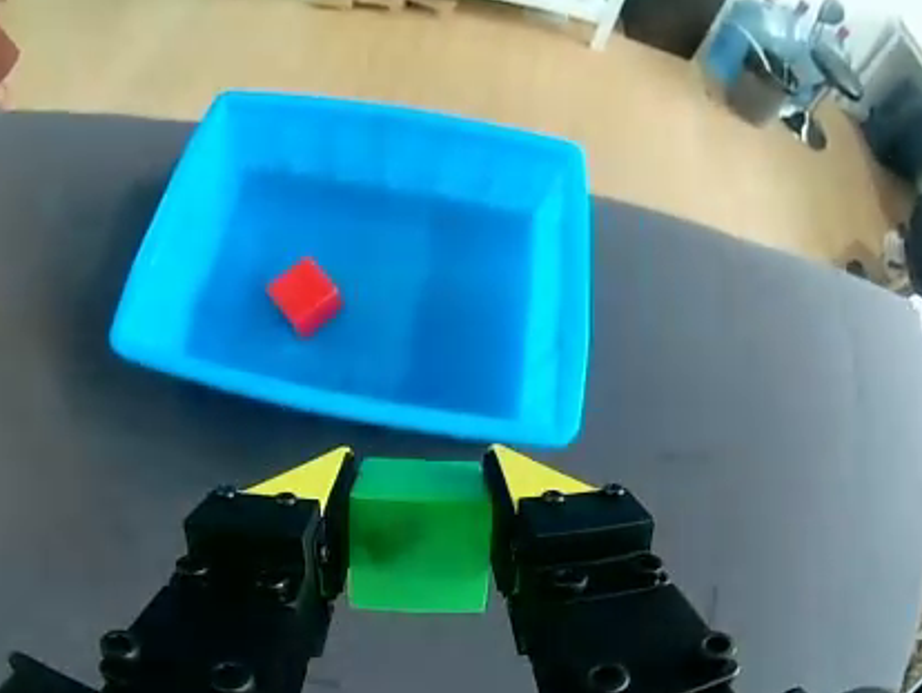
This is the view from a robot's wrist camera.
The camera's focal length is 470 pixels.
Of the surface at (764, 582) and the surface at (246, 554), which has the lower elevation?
The one that's lower is the surface at (764, 582).
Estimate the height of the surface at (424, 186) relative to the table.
Measured up from the table, the surface at (424, 186) is at 2cm.
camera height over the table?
The camera is 27cm above the table.
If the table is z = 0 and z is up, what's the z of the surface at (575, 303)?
Relative to the table, the height of the surface at (575, 303) is 7cm.
